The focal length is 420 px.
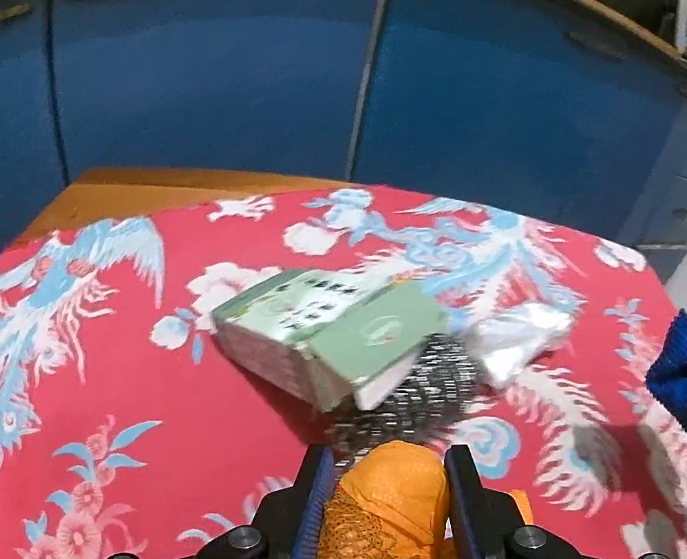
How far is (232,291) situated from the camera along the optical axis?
0.248 m

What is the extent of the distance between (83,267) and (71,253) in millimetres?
25

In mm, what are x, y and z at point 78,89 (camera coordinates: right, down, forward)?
(-300, -225, 378)

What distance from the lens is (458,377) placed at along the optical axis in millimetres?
169

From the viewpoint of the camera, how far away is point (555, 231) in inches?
13.88

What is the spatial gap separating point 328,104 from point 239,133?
4.51 inches

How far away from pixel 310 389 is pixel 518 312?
0.127 m

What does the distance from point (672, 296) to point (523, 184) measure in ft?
3.246

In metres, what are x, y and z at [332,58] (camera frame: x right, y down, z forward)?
(-0.020, -0.269, 0.469)

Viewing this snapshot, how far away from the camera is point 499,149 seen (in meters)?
0.635

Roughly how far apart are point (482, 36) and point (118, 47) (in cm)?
45.1

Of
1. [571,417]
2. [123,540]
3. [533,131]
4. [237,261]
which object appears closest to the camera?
[123,540]

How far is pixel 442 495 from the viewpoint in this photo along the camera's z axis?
0.096 meters

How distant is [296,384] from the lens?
0.539 feet

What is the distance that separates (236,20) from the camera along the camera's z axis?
0.400 m

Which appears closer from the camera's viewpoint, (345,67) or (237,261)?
(237,261)

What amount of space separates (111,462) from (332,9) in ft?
1.584

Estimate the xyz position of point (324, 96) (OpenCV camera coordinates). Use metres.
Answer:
(-0.028, -0.230, 0.500)

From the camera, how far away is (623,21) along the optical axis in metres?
0.494

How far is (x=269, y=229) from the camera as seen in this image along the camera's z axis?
300mm

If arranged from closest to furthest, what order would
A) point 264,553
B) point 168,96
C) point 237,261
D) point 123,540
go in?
point 264,553
point 123,540
point 237,261
point 168,96

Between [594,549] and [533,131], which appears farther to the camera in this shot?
[533,131]
